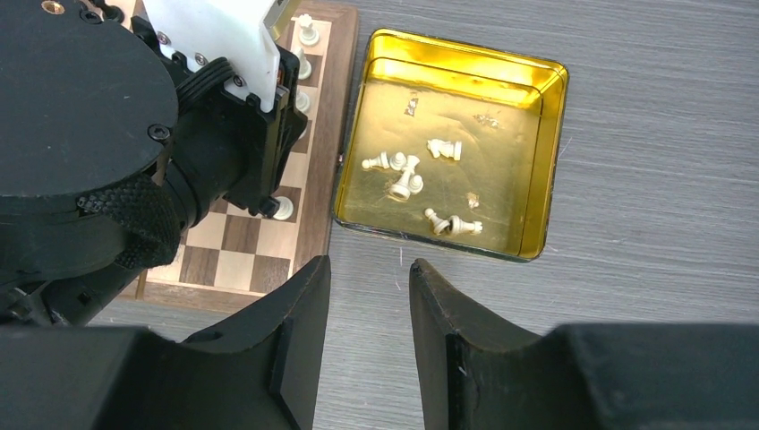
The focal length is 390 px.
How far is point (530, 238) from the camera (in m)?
0.332
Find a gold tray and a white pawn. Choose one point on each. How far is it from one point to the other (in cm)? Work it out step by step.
Gold tray: at (451, 91), depth: about 36.8 cm
White pawn: at (441, 224), depth: about 33.8 cm
Difference across the image: about 12.7 cm
Depth difference = 36.8 - 33.8 = 3.0 cm
Straight-line distance = sqrt(difference across the image^2 + depth difference^2) = sqrt(12.7^2 + 3.0^2) = 13.0 cm
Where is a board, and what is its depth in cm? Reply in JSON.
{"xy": [243, 251], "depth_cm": 32.6}
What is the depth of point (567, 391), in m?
0.035
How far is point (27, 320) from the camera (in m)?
0.128
